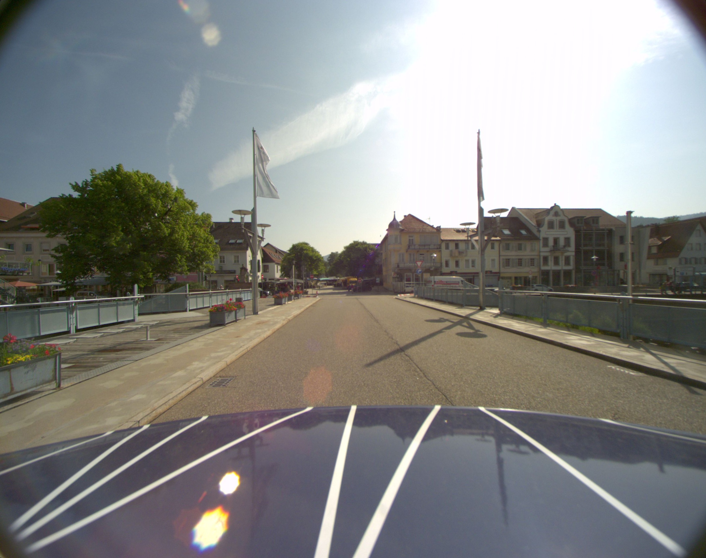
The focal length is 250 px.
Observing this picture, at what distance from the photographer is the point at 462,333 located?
7.73m

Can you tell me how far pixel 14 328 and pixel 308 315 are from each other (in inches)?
352

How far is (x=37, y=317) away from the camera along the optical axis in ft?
21.8

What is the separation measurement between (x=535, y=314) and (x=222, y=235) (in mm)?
46044

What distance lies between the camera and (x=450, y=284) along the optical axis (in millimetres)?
36249

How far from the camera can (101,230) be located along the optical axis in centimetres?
2082

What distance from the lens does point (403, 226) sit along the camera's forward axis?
4393cm

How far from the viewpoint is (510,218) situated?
1954 inches

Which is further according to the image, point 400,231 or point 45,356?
point 400,231

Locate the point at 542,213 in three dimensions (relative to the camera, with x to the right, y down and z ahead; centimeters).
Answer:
(3651, -1318, 4816)

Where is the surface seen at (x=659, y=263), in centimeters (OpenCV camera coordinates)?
(6194, -365, 5033)

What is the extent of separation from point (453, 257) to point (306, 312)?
36.7 meters

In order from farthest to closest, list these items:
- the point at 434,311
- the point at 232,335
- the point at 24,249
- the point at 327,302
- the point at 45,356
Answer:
the point at 24,249
the point at 327,302
the point at 434,311
the point at 232,335
the point at 45,356

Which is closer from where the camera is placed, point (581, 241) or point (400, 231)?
point (400, 231)

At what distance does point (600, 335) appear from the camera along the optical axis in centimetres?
637

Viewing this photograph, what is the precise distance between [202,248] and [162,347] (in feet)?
86.8

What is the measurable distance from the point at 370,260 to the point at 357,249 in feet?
10.8

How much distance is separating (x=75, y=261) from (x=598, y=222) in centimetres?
7549

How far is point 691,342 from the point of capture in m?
4.69

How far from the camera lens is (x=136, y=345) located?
6.51m

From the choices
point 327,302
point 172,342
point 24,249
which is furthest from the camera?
point 24,249

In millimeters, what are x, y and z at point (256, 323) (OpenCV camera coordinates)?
(-3844, 1648, 9766)

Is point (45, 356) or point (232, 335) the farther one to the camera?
point (232, 335)
